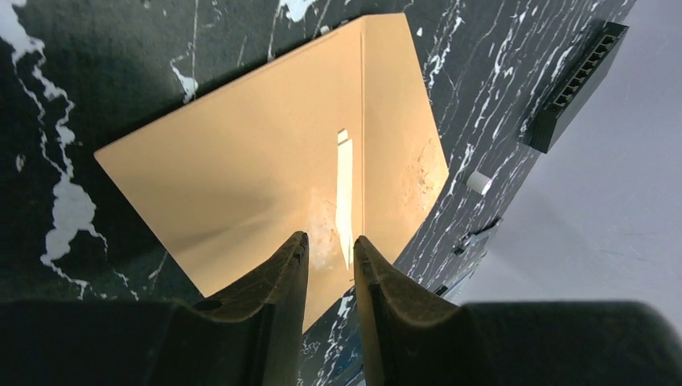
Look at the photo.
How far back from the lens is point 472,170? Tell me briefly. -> The distance between the lens and point 472,170 is 15.0 inches.
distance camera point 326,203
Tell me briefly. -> The picture puts point 326,203 at a depth of 7.6 inches.
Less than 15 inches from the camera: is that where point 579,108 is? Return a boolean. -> False
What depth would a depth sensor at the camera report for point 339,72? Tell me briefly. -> The picture puts point 339,72 at a depth of 5.8 inches.
